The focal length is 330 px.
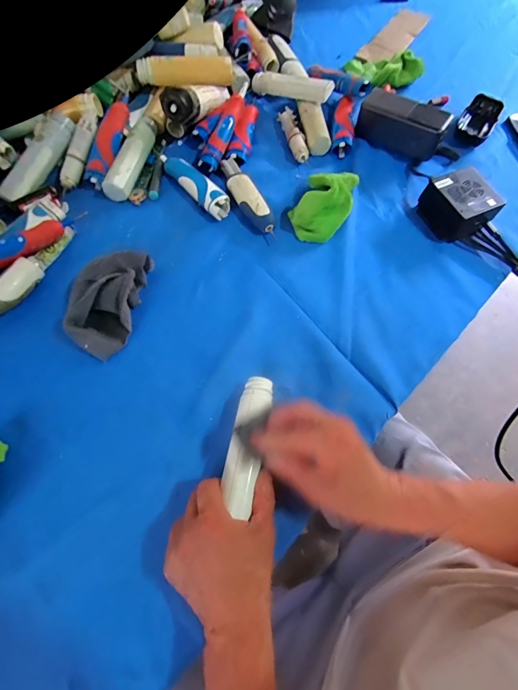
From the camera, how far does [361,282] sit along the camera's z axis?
0.426 meters

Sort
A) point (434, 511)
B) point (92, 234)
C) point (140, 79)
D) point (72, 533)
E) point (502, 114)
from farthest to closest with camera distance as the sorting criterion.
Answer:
point (502, 114) > point (140, 79) > point (92, 234) > point (72, 533) > point (434, 511)

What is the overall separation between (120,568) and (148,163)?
51.2 cm

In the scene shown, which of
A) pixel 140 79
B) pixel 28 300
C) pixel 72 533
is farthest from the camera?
pixel 140 79

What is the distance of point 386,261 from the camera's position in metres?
0.440

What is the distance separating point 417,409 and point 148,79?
3.289ft

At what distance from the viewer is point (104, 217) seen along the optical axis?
453 mm

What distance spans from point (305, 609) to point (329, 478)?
0.227 meters

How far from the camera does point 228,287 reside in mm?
410

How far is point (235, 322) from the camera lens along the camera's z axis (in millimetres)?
395

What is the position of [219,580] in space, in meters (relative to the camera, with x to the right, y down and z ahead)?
(-0.031, 0.182, 0.254)

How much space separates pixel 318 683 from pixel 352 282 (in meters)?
0.451

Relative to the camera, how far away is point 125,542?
31.1 cm

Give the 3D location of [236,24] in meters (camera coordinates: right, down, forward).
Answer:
(-0.038, -0.538, 0.550)

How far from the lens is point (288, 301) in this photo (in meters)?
0.412

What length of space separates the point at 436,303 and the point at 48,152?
54.8 centimetres

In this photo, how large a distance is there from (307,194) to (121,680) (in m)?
0.527

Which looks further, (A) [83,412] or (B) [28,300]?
(B) [28,300]

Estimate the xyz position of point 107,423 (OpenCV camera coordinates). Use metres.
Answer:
(-0.161, 0.083, 0.349)

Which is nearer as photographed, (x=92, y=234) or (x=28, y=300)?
(x=28, y=300)

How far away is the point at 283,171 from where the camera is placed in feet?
1.618

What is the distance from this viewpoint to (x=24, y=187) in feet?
1.422

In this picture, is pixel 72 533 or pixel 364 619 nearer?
pixel 72 533
